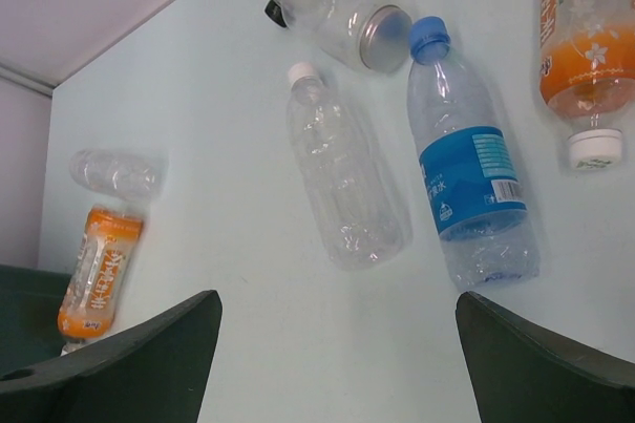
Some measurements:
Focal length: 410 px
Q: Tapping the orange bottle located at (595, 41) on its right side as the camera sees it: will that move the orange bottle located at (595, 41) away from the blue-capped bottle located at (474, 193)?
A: no
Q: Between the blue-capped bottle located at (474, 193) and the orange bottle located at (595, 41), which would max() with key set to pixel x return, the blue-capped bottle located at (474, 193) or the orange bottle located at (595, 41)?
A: the orange bottle
